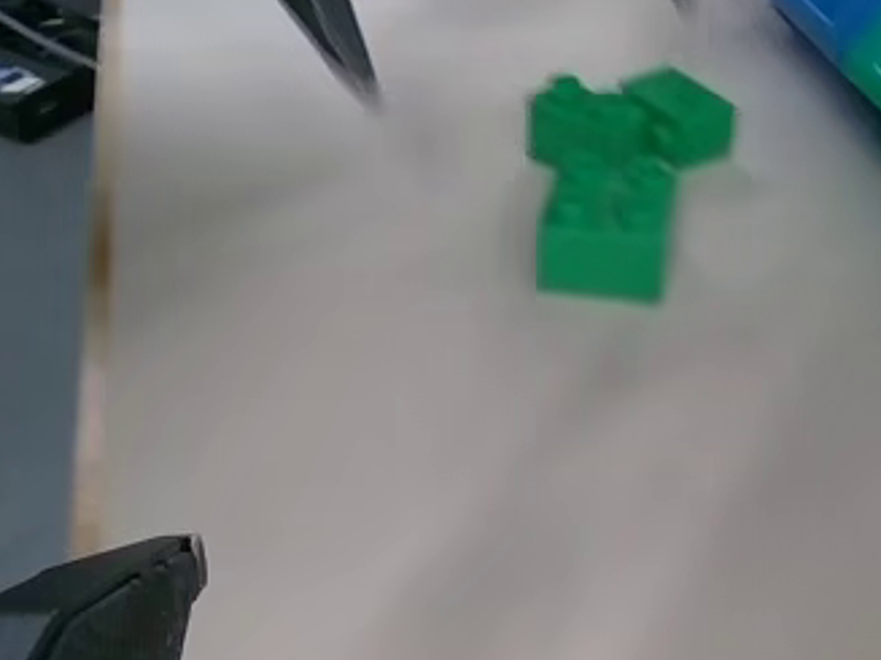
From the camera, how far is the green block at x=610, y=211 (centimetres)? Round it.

26 centimetres

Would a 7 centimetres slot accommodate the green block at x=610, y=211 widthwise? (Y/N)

Y

